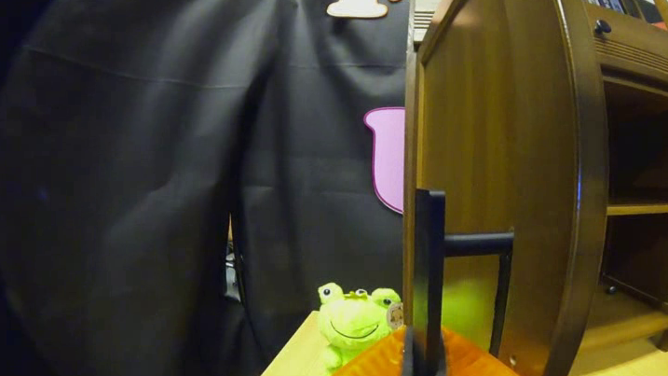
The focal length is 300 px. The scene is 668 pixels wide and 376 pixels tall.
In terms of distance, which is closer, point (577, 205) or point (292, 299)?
point (577, 205)

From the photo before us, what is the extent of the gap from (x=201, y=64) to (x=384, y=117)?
0.46 m

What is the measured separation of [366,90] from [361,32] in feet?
0.69

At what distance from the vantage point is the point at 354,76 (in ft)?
2.47

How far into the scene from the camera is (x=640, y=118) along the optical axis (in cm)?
39.3

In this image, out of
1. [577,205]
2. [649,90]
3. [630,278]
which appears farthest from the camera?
[630,278]

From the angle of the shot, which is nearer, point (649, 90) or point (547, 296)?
point (547, 296)

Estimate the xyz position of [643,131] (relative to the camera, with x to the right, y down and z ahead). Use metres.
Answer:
(0.696, -0.166, 0.396)

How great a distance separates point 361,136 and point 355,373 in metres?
0.70

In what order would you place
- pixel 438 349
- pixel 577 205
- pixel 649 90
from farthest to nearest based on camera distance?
1. pixel 649 90
2. pixel 438 349
3. pixel 577 205

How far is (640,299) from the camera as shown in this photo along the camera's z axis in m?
0.37

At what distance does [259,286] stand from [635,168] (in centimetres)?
99.9

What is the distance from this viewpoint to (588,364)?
0.32 m

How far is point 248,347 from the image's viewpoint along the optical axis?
0.67 metres

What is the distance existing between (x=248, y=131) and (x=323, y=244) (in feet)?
1.25

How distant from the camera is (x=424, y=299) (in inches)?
4.00

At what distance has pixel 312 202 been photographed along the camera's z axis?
2.582 ft

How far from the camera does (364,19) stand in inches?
28.94

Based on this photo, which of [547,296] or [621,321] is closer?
[547,296]

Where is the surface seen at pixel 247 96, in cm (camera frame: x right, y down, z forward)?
(-20.3, -22.3, 61.8)

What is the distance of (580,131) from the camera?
0.225 feet

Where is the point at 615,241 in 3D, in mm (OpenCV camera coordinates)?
(745, 170, 525)

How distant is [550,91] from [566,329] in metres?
0.10
